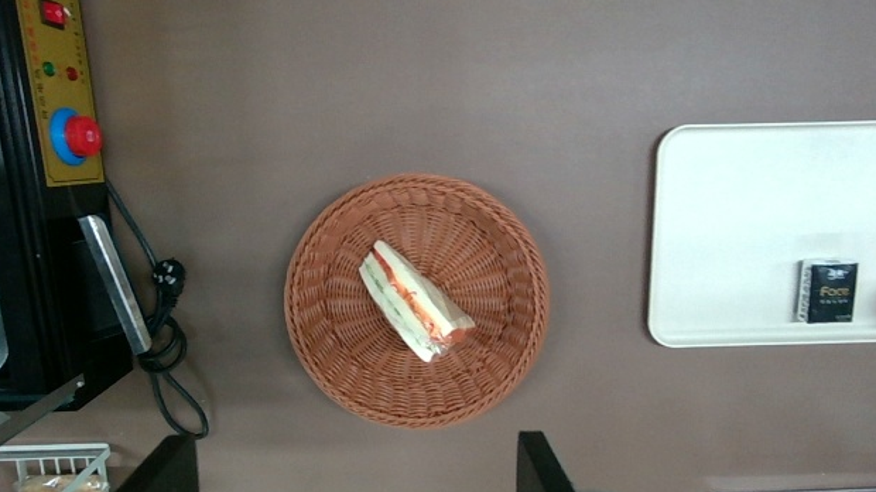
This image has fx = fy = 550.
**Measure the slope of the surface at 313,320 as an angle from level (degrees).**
58°

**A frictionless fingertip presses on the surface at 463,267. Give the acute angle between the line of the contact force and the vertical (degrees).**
3°

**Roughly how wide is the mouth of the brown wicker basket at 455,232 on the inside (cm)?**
27.8 cm

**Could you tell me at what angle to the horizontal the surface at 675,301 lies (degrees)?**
0°

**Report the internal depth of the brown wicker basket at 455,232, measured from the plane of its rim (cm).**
4.6 cm

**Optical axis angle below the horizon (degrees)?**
80°

